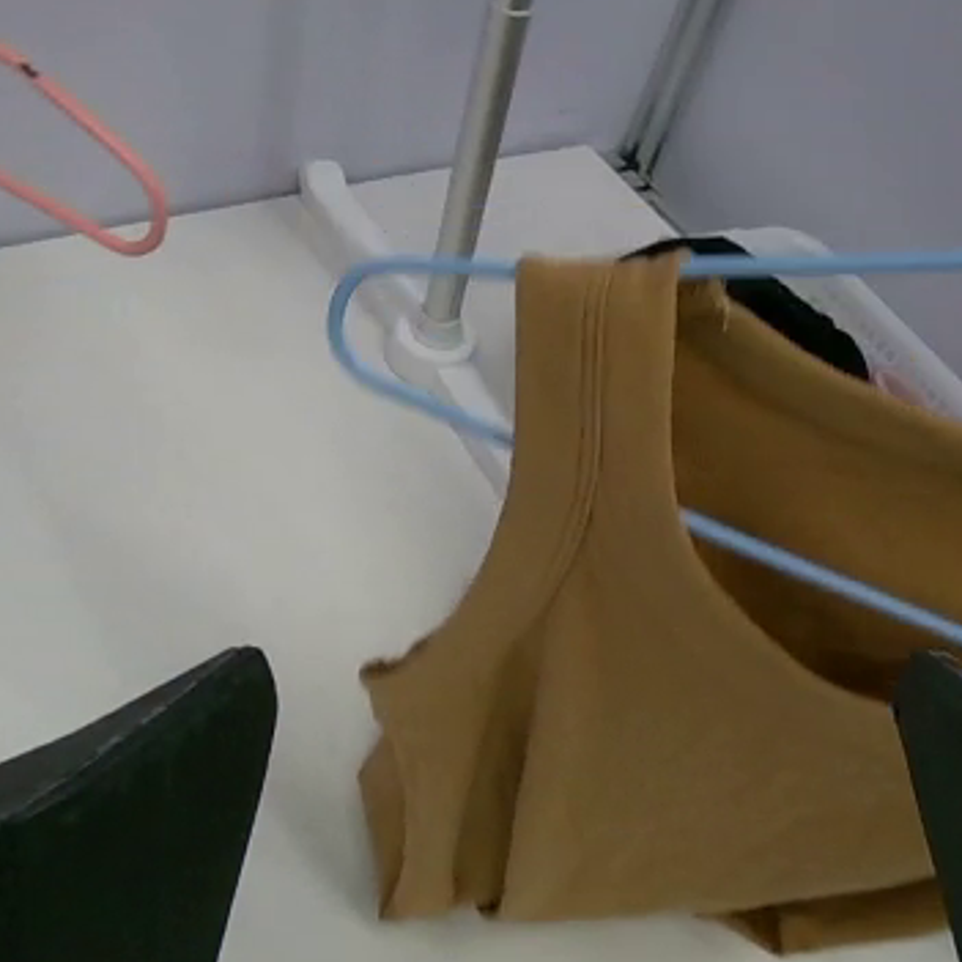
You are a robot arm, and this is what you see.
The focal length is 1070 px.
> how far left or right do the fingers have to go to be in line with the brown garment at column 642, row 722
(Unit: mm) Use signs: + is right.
+12
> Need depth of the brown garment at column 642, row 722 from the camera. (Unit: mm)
322
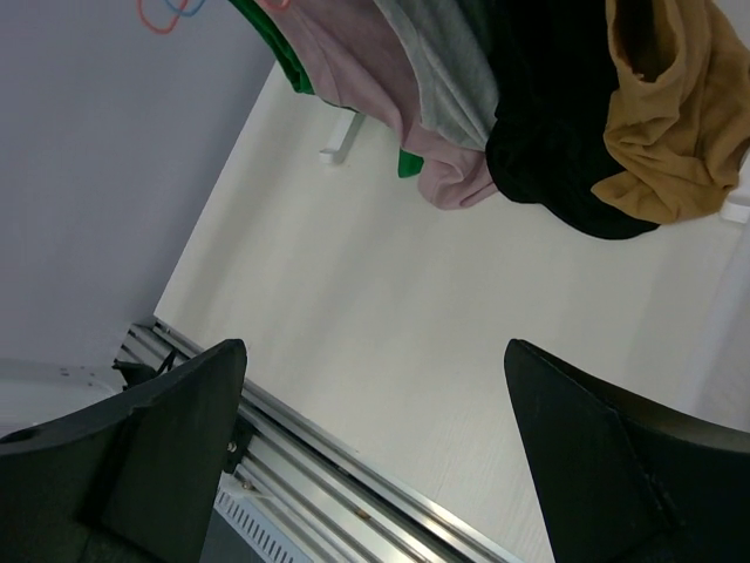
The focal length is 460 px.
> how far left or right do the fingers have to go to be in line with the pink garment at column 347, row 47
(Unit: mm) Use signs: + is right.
-29
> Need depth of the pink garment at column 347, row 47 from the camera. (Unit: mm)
464
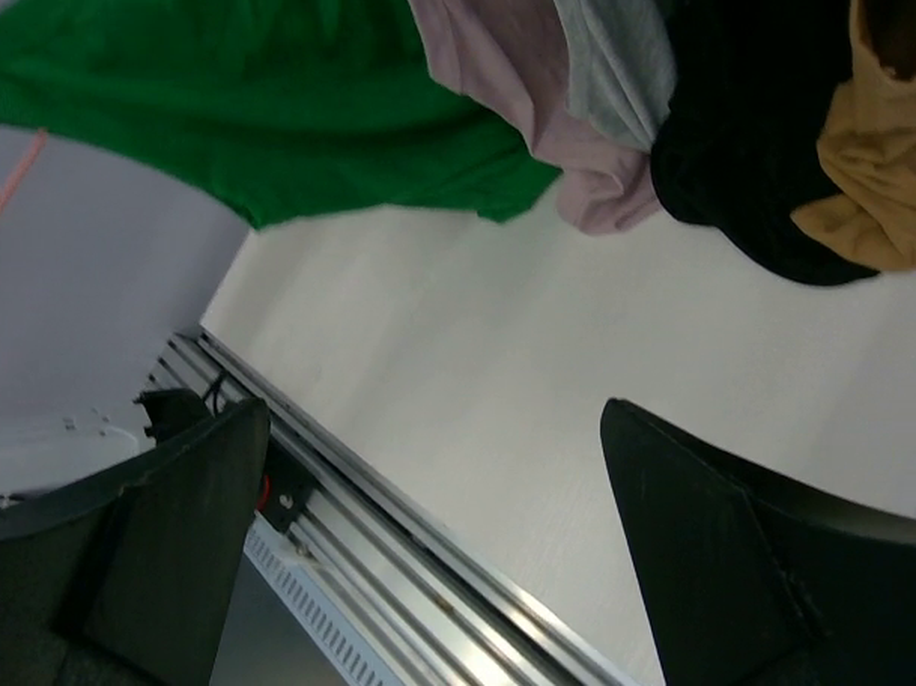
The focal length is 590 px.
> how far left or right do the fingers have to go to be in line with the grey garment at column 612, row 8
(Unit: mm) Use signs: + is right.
+118
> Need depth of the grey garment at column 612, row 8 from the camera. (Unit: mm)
389
